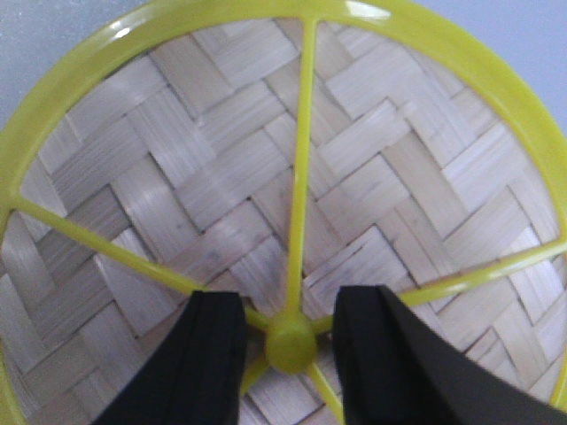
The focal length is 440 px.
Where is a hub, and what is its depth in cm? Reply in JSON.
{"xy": [290, 349], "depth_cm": 11.6}
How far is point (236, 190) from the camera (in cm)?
13.0
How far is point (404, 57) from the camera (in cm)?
14.0
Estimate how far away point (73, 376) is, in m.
0.137
